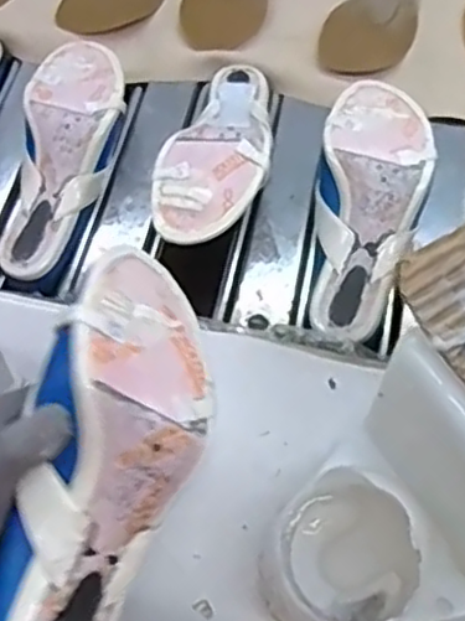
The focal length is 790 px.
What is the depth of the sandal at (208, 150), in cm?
68.6
